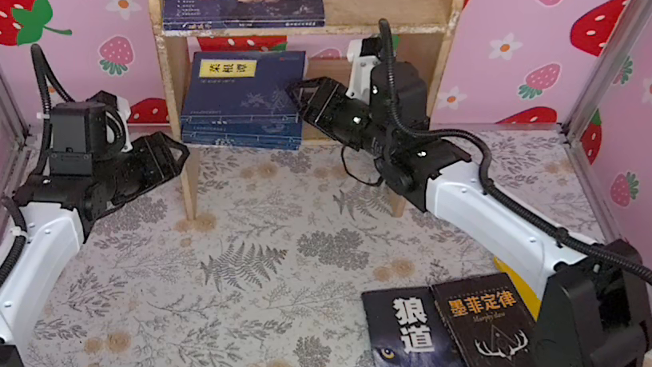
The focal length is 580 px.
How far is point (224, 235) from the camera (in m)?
1.077
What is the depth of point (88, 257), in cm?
104.8
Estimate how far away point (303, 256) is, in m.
1.042
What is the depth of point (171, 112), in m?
0.878
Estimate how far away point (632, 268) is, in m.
0.526
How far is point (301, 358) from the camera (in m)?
0.921
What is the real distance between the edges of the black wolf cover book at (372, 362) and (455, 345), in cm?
13.4
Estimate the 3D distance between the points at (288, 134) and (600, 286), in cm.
47.2
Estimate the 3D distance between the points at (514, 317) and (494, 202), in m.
0.436
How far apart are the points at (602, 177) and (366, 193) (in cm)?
50.6
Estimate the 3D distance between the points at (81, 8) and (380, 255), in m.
0.703
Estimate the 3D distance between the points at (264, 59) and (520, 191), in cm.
58.7
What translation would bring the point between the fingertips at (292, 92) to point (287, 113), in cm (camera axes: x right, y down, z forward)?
-0.8, 3.1, -0.4
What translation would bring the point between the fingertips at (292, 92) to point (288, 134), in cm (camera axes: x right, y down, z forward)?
-0.5, 6.0, 3.0
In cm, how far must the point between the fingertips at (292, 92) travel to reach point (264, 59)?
10.2
